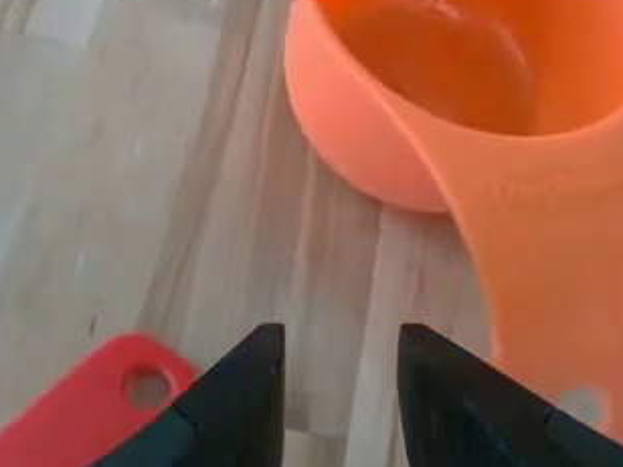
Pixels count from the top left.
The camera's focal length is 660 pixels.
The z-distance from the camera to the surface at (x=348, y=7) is 18.2 cm.
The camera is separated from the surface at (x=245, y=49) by 18.8 cm.
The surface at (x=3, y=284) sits 15.4 cm from the camera.
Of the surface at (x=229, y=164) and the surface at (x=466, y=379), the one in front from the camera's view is the surface at (x=466, y=379).
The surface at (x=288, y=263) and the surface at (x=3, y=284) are 7.0 cm apart.
